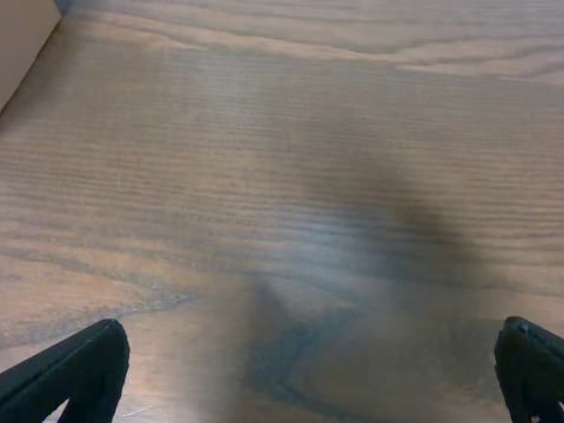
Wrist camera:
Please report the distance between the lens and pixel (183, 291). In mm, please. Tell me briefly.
Roughly 191 mm.

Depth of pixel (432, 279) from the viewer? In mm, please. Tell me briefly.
195 mm or so.

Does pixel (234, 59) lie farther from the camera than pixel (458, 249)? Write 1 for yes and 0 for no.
1

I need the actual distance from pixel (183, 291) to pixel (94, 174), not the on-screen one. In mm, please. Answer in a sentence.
I get 91 mm.

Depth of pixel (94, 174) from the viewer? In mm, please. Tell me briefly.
Maybe 225 mm.

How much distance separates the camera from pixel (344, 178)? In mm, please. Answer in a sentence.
I'd estimate 225 mm.

